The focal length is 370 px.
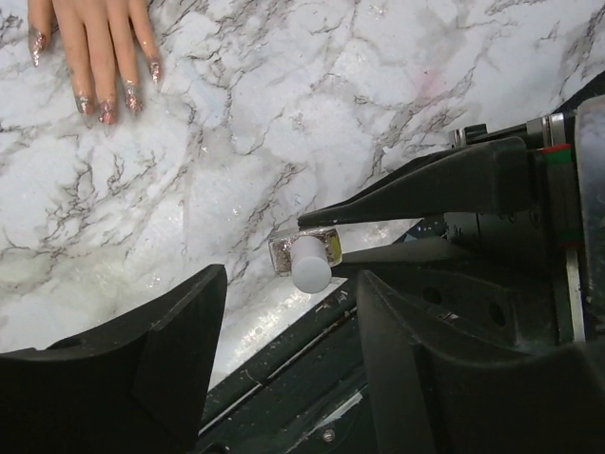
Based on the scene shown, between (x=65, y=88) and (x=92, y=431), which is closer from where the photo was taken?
(x=92, y=431)

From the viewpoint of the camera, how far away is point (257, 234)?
0.340 meters

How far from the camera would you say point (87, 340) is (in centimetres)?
7.6

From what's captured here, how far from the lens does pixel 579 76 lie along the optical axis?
36.2 centimetres

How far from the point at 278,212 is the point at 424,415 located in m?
0.285

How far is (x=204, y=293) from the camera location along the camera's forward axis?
117 millimetres

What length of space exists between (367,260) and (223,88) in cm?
23.0

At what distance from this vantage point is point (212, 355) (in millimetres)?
128

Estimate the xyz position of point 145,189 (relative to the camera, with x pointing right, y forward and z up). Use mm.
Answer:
(-139, 329, 33)

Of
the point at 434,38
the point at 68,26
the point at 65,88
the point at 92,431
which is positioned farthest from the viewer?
the point at 434,38

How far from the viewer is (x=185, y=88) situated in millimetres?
328

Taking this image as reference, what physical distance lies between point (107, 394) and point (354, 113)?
321 millimetres

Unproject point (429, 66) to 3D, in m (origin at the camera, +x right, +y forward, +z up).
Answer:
(0.119, 0.347, 0.150)

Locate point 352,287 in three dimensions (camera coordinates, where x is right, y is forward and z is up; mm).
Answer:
(47, 354, -58)

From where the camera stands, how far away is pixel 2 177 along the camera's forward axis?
12.50 inches

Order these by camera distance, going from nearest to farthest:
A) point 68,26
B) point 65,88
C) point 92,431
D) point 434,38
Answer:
point 92,431, point 68,26, point 65,88, point 434,38

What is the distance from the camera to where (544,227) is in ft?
0.356

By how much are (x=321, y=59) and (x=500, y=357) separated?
32.4cm

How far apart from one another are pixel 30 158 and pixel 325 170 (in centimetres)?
25.6

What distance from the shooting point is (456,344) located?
75 mm

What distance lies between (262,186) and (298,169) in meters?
0.036

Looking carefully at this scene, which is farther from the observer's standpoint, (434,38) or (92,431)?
(434,38)

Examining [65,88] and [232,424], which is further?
[232,424]
